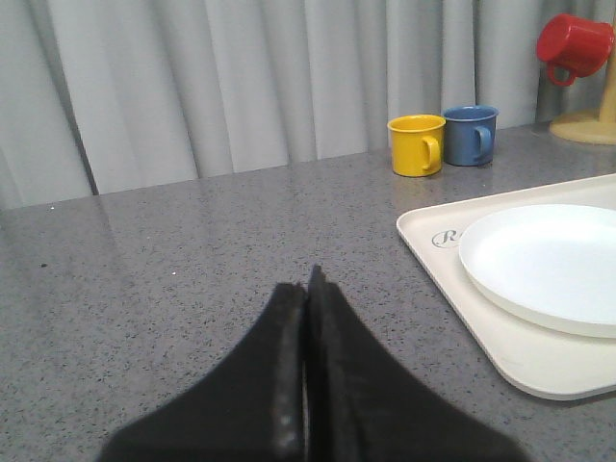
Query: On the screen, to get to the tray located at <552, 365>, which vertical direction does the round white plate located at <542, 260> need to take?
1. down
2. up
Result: 1
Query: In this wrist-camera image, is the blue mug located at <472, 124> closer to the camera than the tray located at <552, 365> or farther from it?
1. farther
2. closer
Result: 1
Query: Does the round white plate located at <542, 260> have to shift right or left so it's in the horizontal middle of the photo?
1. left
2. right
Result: 1
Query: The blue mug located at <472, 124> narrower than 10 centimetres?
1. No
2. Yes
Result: 2
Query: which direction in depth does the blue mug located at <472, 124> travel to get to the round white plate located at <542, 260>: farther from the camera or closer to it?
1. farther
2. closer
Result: 2
